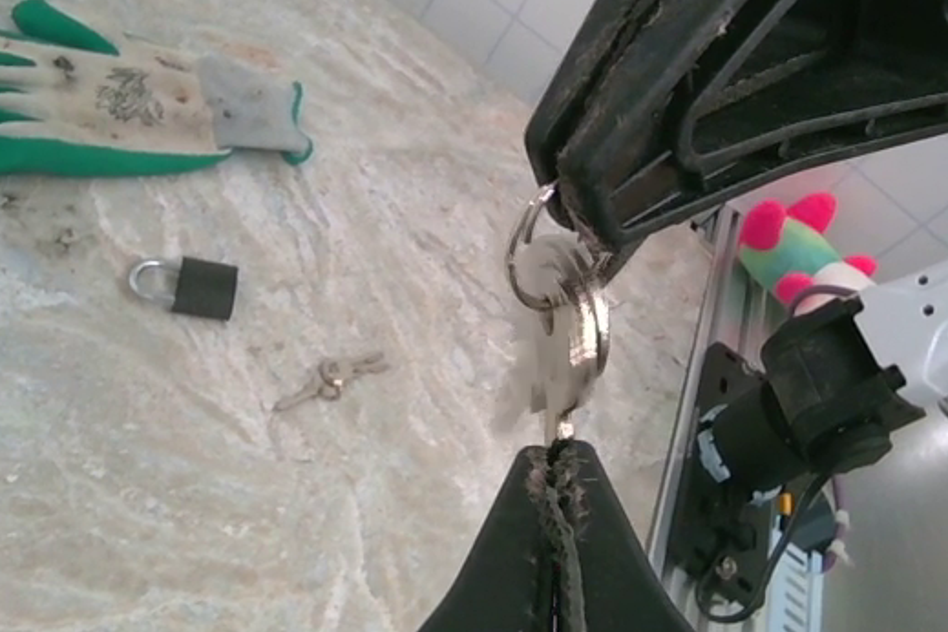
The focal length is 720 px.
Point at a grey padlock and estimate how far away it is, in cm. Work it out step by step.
Location: (203, 293)
Edges: (177, 313), (186, 257)
Size in the image = sqrt((186 - 177)^2 + (313 - 257)^2) = 57 px
True size ≈ 3.0 cm
Distance from the camera = focal length * true size / size in the image = 720 * 3.0 / 57 = 37.9 cm
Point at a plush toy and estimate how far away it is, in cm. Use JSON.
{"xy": [788, 252], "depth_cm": 64.4}
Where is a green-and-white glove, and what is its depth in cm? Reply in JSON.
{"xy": [64, 97], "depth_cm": 38.5}
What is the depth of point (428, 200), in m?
0.517
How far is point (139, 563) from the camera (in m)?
0.288
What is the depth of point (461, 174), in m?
0.554
